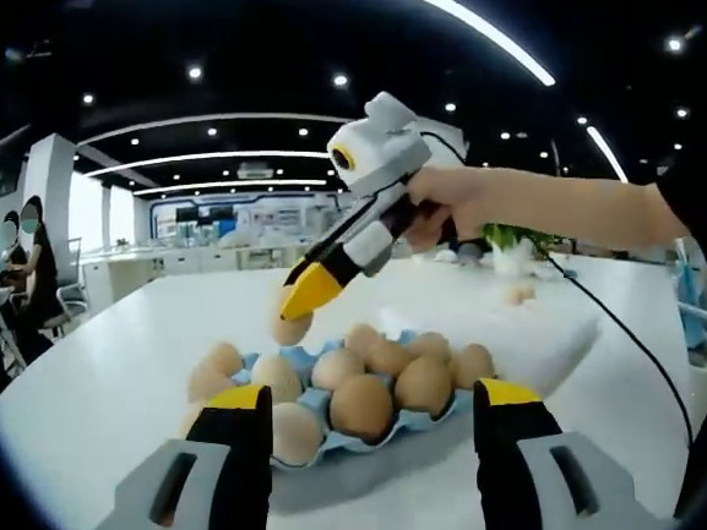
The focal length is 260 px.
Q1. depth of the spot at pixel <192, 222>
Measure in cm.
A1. 493.6 cm

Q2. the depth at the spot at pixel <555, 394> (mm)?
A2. 164 mm

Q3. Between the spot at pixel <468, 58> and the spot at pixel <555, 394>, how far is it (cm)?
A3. 328.1 cm

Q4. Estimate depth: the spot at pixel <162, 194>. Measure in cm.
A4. 500.7 cm

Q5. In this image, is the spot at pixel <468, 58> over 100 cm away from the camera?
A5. yes

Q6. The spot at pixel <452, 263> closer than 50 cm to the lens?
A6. no

